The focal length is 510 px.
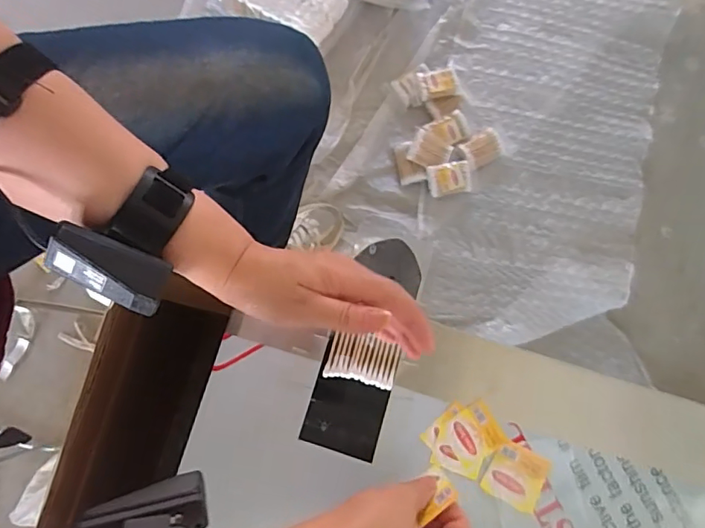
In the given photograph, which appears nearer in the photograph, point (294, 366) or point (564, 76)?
point (294, 366)

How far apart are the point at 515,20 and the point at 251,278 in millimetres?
880

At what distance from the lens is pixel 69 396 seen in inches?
32.94

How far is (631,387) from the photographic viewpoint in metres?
0.429

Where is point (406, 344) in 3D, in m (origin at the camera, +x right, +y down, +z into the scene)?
(0.040, 0.060, 0.383)

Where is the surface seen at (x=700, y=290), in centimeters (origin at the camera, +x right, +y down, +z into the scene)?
(60.7, 4.6, 91.8)

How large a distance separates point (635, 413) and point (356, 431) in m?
0.227

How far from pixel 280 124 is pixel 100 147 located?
0.171 metres

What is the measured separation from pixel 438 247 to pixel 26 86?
0.708 metres

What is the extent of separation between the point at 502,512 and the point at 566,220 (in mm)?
636

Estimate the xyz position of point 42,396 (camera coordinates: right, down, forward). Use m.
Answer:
(-0.515, 0.220, 0.830)

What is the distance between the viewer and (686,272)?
0.920 meters

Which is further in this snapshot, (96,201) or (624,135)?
(624,135)

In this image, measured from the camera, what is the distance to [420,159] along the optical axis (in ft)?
2.954

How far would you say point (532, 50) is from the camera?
37.89 inches

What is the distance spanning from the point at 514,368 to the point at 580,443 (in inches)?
3.04

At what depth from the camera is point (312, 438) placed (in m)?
0.413

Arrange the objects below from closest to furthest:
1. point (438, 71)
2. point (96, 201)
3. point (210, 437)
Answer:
point (96, 201), point (210, 437), point (438, 71)

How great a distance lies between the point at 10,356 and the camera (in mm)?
829

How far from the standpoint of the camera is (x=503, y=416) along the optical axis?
0.422m

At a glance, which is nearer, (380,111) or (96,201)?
(96,201)

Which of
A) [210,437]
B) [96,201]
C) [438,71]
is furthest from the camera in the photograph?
[438,71]

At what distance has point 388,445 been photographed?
1.354 ft
